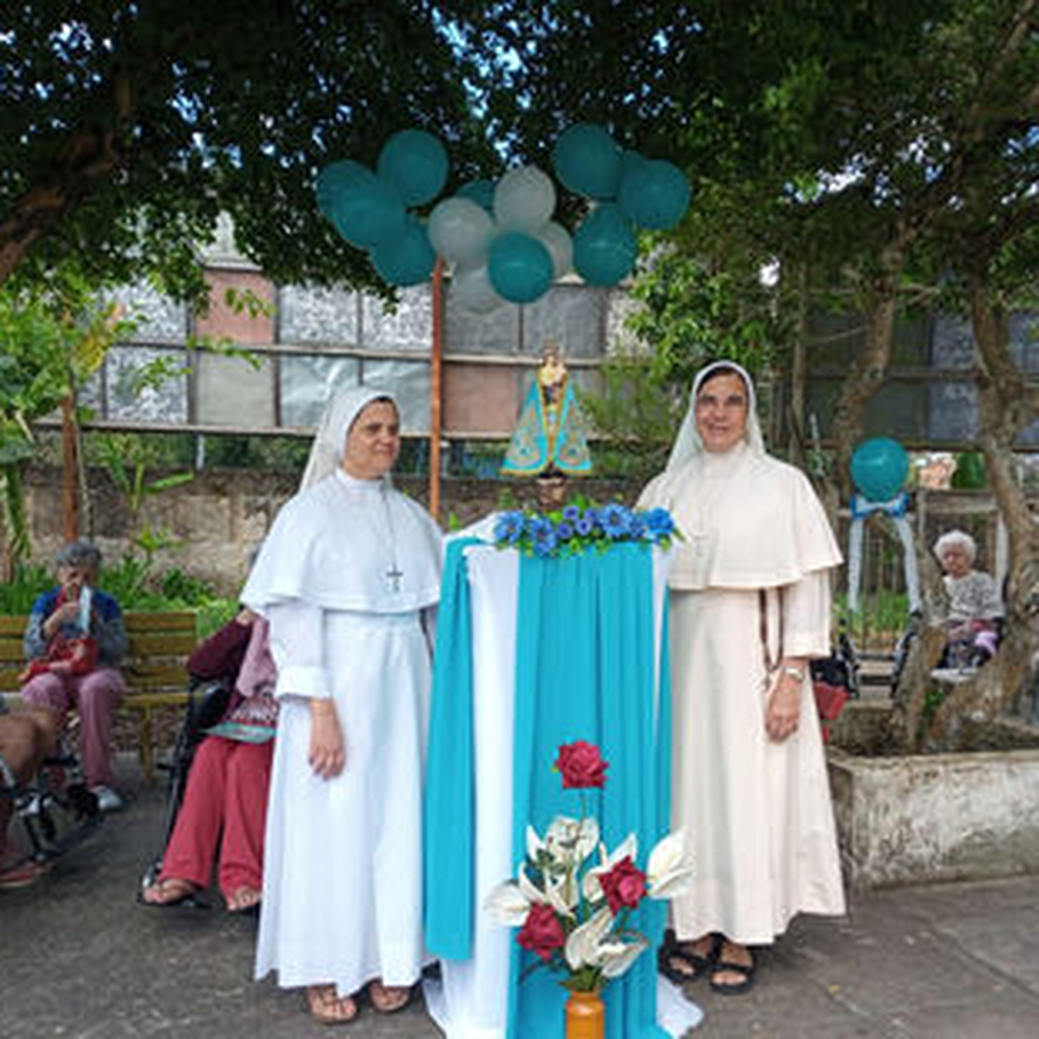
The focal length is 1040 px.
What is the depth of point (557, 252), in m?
4.848
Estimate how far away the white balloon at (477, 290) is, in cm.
495.3
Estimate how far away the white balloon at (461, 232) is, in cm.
466.8
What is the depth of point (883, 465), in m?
4.887
